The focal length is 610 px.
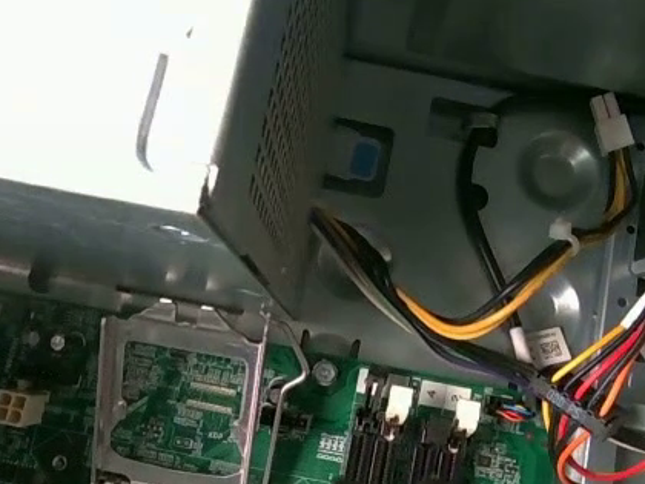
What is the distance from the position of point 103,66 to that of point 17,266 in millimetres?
167

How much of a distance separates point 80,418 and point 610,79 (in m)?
0.209

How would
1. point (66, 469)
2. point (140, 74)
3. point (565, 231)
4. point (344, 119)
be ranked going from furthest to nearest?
point (344, 119), point (66, 469), point (565, 231), point (140, 74)

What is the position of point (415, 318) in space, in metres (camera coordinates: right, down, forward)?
(0.029, 0.024, 0.186)

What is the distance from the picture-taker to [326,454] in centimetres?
19.5

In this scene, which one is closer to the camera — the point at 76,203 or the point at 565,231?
the point at 76,203

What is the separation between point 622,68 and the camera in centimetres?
19.4

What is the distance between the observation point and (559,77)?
209mm

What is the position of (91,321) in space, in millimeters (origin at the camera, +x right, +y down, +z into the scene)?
(-76, 27, 204)

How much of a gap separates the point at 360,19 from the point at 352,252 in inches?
3.12

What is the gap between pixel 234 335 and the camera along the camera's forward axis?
0.585 feet

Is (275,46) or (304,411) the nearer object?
(275,46)

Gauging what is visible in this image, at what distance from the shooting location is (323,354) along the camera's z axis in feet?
0.661

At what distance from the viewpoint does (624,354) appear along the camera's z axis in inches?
6.26

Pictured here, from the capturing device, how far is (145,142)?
6.4 centimetres

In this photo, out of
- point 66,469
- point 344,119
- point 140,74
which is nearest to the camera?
point 140,74

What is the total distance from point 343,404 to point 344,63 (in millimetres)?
122

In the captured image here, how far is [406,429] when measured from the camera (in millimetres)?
189

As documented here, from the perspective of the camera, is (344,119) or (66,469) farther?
(344,119)

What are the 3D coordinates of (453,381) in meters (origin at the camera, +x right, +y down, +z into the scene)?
(0.044, 0.047, 0.199)

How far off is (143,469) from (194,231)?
14.3 cm

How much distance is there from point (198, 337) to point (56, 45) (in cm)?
12.1

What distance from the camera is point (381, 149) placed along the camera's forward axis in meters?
0.223
